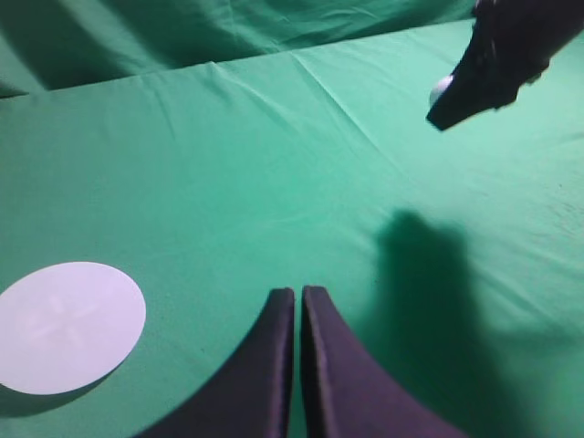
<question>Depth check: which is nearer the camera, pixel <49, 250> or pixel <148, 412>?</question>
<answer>It looks like pixel <148, 412> is nearer.</answer>
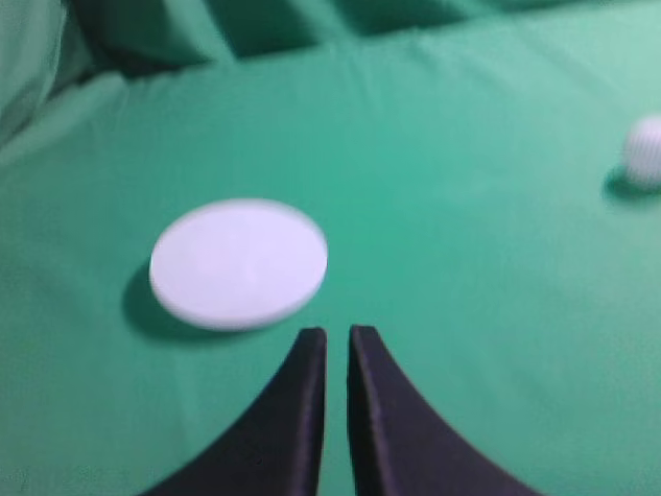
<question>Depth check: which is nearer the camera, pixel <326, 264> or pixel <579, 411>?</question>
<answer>It looks like pixel <579, 411> is nearer.</answer>
